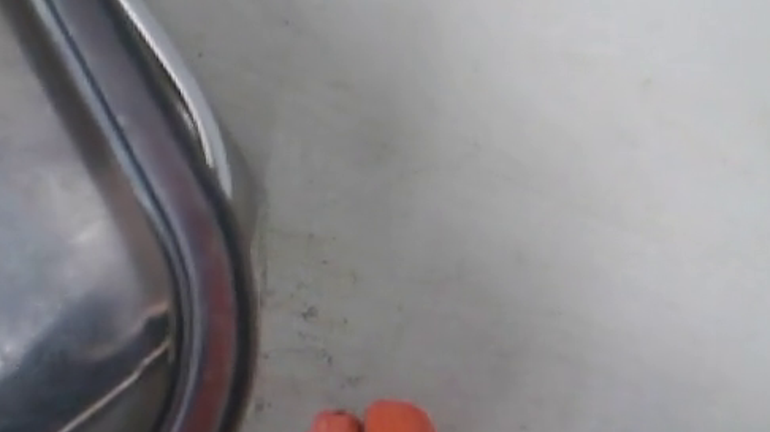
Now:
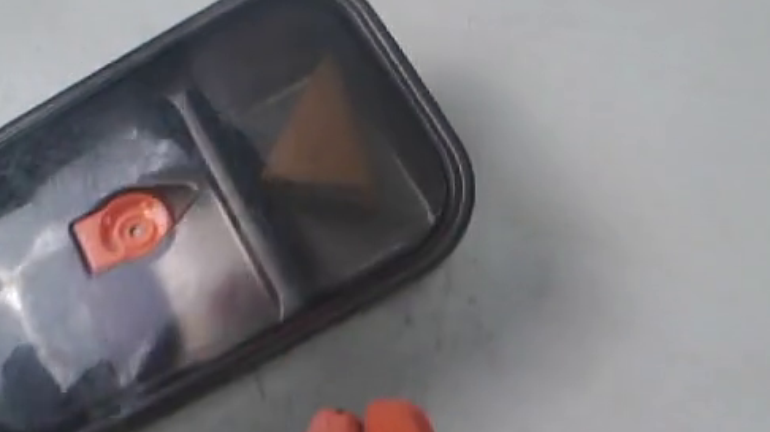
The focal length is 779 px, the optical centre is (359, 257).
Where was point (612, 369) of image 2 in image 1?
[579, 423]
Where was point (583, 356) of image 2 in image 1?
[527, 405]
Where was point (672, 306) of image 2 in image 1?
[685, 296]
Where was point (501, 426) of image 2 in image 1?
out of view
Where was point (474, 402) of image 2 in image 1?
out of view
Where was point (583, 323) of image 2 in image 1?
[523, 343]
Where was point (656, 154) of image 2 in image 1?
out of view
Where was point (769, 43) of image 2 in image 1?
out of view
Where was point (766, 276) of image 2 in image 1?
out of view
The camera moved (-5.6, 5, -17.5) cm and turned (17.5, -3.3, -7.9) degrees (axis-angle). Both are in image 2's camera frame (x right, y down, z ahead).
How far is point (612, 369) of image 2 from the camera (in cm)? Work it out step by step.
In image 1: (579, 423)
Lens distortion: small
Without the rotation = (579, 423) rotated by (-17.5, 3.3, 7.9) degrees = (614, 742)
Parallax in y = 742 - 369 = 373 px
Pixels from centre = 742 - 257 = 485 px
Depth = (focal length * move down - pixels from centre * move ahead) / parallax = (779 * 5 - 485 * (-17.5)) / 373 = (3895 - (-8487.5)) / 373 = 12382.5 / 373 = 33.2 cm
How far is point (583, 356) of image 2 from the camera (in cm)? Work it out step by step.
In image 1: (527, 405)
Lens distortion: small
Without the rotation = (527, 405) rotated by (-17.5, 3.3, 7.9) degrees = (555, 709)
Parallax in y = 709 - 356 = 353 px
Pixels from centre = 709 - 257 = 452 px
Depth = (focal length * move down - pixels from centre * move ahead) / parallax = (779 * 5 - 452 * (-17.5)) / 353 = (3895 - (-7910)) / 353 = 11805 / 353 = 33.4 cm
